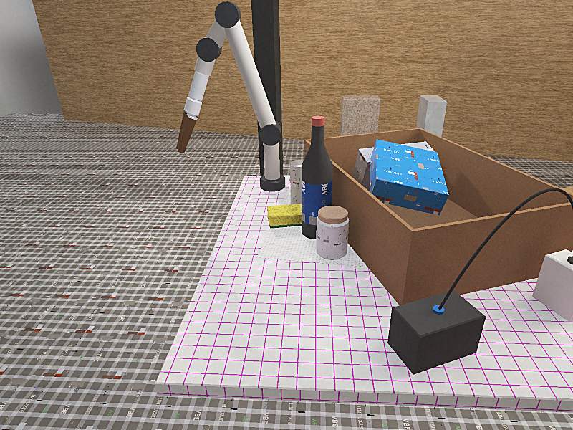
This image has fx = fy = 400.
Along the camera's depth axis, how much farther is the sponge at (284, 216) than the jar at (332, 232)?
17.1 cm
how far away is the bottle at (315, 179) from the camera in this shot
94.5 cm
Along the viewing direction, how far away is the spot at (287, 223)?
107.5 cm
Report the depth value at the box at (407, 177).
93.4 cm
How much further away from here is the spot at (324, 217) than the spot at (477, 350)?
20.9 cm
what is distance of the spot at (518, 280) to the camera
84.2 cm
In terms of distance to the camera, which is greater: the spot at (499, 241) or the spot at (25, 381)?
the spot at (25, 381)
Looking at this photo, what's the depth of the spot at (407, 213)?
113.3 cm
